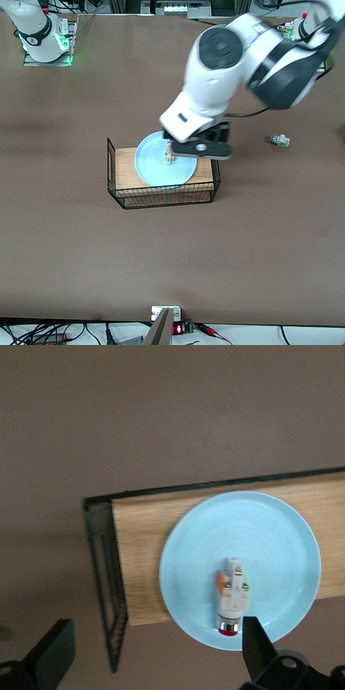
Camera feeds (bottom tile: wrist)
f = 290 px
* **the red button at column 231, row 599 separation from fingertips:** 18.7 centimetres
